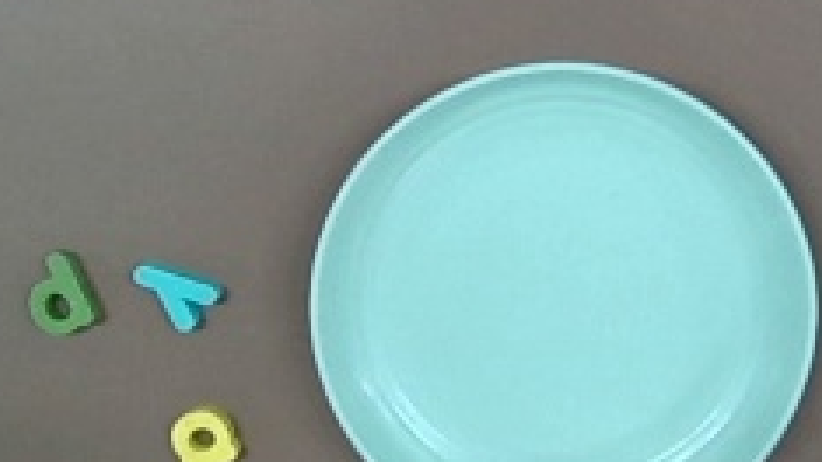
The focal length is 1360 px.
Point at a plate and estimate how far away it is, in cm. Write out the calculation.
Position in the image: (564, 278)
Opposite edges: (313, 308), (816, 308)
Apparent span = 816 − 313 = 503 px
Actual span ≈ 19.8 cm
Depth = focal length × actual span ÷ apparent span = 1360 × 19.8 ÷ 503 = 53.5 cm
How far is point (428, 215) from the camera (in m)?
0.544
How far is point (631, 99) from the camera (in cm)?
52.4
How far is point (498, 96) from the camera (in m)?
0.526
